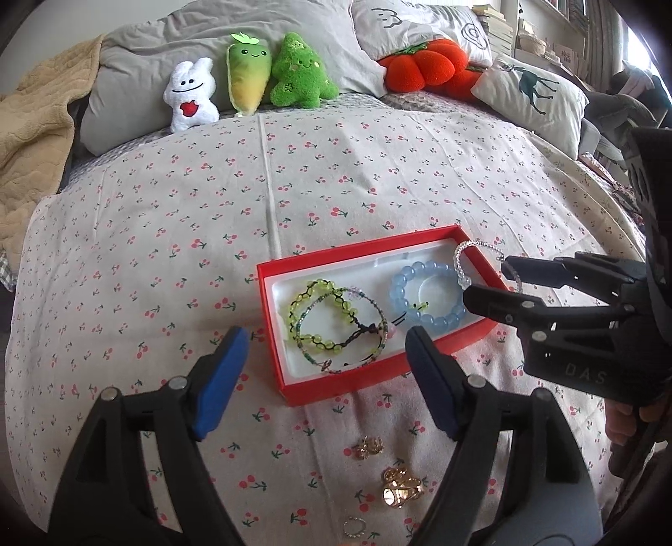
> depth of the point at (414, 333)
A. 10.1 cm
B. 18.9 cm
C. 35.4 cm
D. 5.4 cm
A
